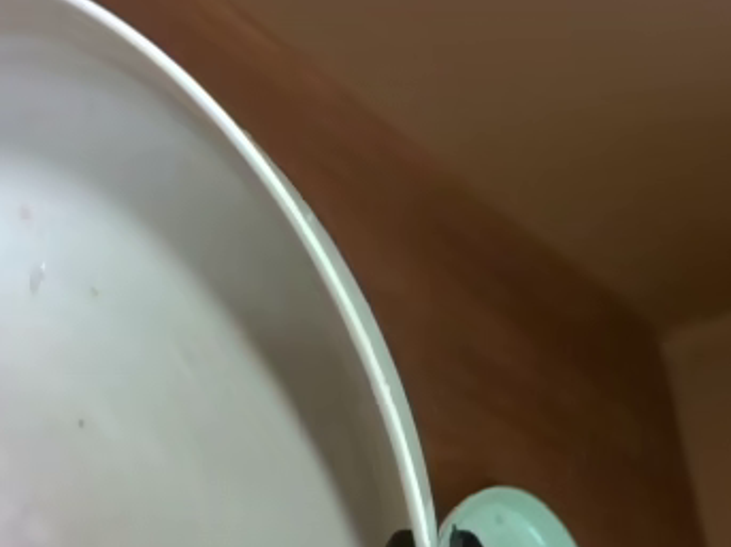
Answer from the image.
Input: nearer the camera? the white plate @ (15, 356) or point (374, 213)
Reply in plain English.
Output: I'd say the white plate @ (15, 356).
Input: Between point (182, 462) and point (391, 77), which is at greater depth? Reply in plain English.
Output: Probably point (391, 77).
Input: Is point (457, 460) further back in the scene than point (158, 477)? (Y/N)
Output: Y
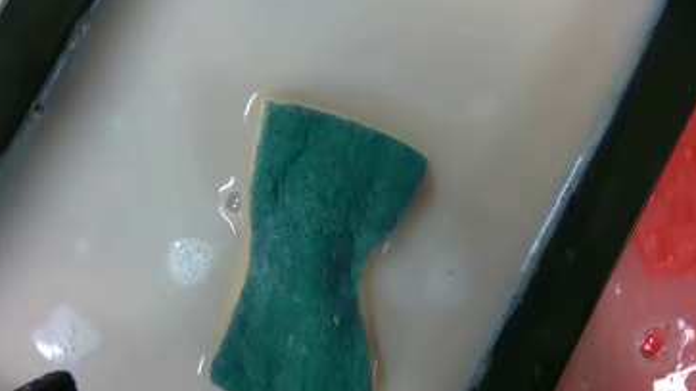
Input: Between point (177, 12) and point (660, 229), which is at greater depth? Reply in plain English.
Output: Probably point (660, 229).
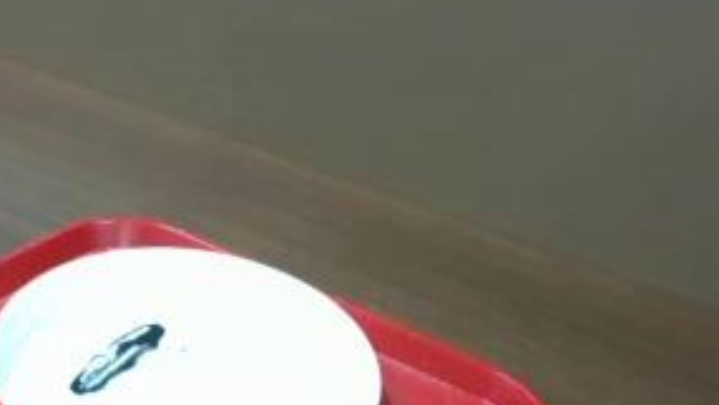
Input: Between point (265, 84) and the white plate @ (182, 381), which is at greater depth? Reply in plain English.
Output: Probably point (265, 84).
